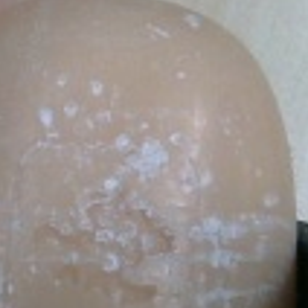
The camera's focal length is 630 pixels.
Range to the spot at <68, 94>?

About 76 mm from the camera.

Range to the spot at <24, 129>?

About 74 mm from the camera.

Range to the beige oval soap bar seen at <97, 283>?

About 72 mm from the camera.

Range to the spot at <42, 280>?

About 71 mm from the camera.

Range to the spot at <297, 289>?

About 91 mm from the camera.

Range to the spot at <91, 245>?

About 72 mm from the camera.

